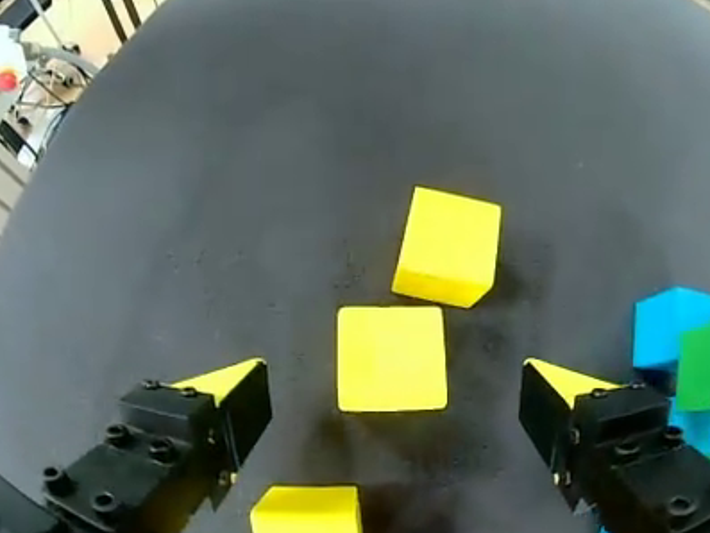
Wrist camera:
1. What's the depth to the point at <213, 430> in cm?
7.9
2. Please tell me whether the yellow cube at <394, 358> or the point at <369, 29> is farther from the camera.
point at <369, 29>
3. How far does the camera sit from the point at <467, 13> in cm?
19.9
